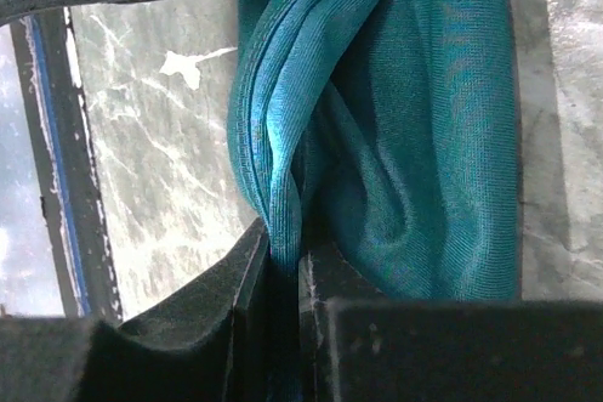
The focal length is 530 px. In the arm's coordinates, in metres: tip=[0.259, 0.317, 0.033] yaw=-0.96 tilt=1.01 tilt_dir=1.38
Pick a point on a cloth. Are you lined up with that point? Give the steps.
Cloth: pixel (374, 95)
Where the gripper would land if lowered vertically: (343, 215)
Error right in the image ≈ 0.019 m
Error up in the image ≈ 0.039 m
Image right, in the arm's axes = (cos(yaw), sin(yaw)) = (cos(-0.96), sin(-0.96)) = (0.574, -0.819)
Image up, in the arm's axes = (-sin(yaw), cos(yaw)) = (0.819, 0.574)
Move = error right * image right + error up * image up = 0.019 * (0.574, -0.819) + 0.039 * (0.819, 0.574) = (0.043, 0.007) m
New position = tip + move = (0.259, 0.317) + (0.043, 0.007) = (0.302, 0.324) m
Distance to move = sqrt(0.043^2 + 0.007^2) = 0.044 m
Lined up (within 0.02 m)? 0.044 >= 0.02, so no
